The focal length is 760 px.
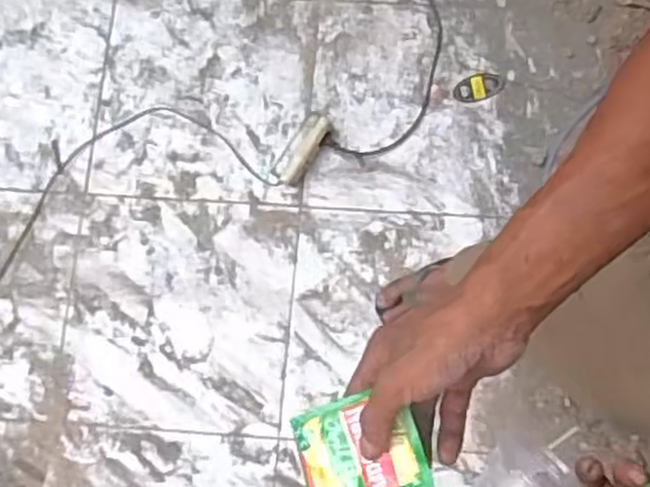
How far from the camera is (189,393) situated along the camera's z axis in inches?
54.11

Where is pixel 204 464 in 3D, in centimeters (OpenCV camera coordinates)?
(-19.6, 36.5, 136.1)

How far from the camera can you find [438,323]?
46.9cm

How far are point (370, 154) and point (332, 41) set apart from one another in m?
0.231

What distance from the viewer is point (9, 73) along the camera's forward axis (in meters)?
1.493

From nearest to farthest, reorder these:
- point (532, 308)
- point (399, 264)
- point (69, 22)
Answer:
point (532, 308)
point (399, 264)
point (69, 22)

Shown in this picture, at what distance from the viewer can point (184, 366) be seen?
1383mm

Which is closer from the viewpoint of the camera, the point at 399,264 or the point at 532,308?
the point at 532,308

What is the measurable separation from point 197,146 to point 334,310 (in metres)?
0.392

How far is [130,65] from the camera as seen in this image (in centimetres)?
145.2

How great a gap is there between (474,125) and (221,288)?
21.12 inches

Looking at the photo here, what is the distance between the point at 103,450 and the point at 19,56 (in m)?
0.741

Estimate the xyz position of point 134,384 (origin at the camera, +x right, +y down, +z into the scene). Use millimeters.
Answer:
(-320, 237, 1397)

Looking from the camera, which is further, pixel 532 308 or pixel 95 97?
pixel 95 97

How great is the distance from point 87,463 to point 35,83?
0.692 meters

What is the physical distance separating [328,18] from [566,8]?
45.0 cm

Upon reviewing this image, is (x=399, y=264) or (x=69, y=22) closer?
(x=399, y=264)

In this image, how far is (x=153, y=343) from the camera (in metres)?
1.401

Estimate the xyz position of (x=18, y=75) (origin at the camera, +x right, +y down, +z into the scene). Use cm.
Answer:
(-57.4, -32.1, 148.9)

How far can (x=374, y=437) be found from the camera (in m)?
0.505

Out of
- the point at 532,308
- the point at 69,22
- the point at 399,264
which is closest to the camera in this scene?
the point at 532,308

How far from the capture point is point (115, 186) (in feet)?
4.700

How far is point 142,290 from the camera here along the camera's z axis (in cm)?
141.1
